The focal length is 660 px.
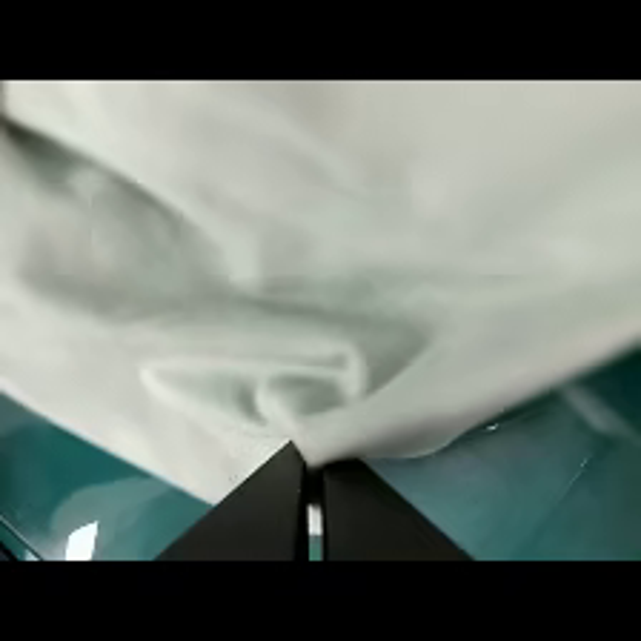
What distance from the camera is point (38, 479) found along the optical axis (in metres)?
0.379

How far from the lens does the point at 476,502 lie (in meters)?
0.201

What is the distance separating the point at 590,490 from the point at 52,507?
29.5 cm

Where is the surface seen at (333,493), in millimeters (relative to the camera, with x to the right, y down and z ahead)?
(12, 29, 137)

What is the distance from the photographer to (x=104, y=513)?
1.121 feet

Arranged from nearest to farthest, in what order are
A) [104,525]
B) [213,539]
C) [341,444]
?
[213,539], [341,444], [104,525]

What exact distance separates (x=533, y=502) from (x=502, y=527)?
14 millimetres

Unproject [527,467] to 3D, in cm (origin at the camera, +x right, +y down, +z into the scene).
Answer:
(7.2, 3.2, 18.9)

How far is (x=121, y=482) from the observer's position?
322mm

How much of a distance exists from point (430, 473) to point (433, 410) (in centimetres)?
3.3

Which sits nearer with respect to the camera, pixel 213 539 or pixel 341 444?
pixel 213 539

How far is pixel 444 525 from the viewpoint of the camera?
210 mm

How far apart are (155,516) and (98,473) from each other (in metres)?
0.044

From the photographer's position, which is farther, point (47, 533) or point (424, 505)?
point (47, 533)

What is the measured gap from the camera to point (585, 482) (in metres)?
0.180

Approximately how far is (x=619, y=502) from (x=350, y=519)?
92 mm

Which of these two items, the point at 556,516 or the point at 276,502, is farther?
the point at 556,516

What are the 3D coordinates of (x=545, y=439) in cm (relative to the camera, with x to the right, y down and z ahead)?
(7.5, 2.3, 18.3)

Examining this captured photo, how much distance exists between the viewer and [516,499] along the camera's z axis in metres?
0.194

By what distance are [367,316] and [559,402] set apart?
0.187ft

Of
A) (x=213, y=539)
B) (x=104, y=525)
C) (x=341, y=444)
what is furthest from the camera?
(x=104, y=525)

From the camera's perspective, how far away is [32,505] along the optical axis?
0.390 m

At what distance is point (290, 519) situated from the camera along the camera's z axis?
0.403ft
